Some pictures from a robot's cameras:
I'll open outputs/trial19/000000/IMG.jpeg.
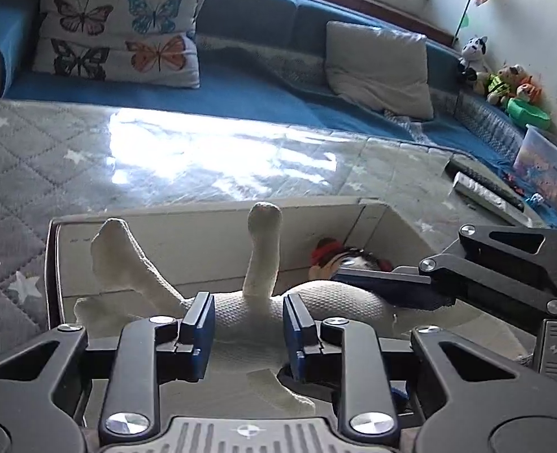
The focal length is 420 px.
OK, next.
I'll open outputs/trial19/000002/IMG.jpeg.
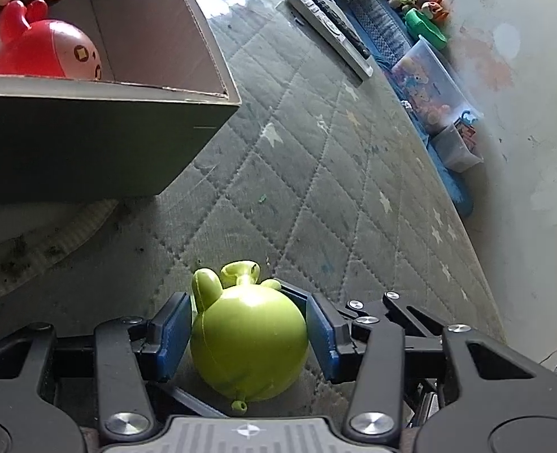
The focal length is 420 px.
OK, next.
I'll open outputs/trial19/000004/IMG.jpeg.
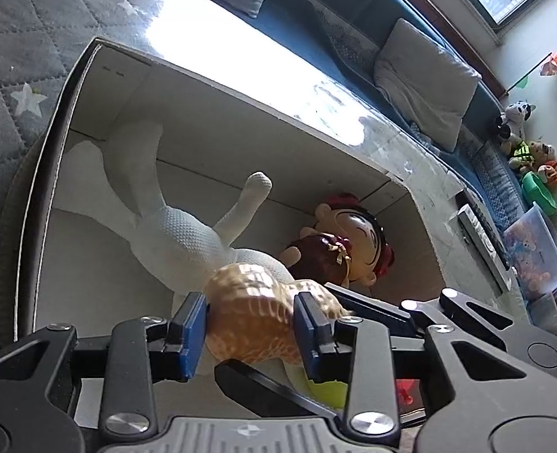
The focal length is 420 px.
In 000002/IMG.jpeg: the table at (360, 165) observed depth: 15.7 in
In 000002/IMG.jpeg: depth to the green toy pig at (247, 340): 5.6 in
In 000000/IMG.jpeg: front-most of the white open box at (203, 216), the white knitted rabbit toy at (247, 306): The white knitted rabbit toy
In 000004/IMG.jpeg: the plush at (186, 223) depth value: 7.8 in
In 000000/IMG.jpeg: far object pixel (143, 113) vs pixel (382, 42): Pixel (382, 42)
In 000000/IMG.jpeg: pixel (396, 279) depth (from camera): 7.2 in
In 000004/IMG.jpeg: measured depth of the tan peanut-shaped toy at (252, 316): 5.7 in
